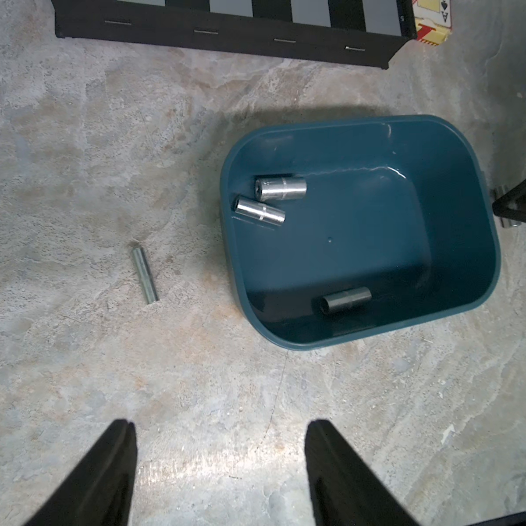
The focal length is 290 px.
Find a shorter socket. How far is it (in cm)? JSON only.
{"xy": [338, 302], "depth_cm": 27.7}
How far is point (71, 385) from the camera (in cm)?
24.1
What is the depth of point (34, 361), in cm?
23.8
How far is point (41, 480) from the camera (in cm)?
23.0
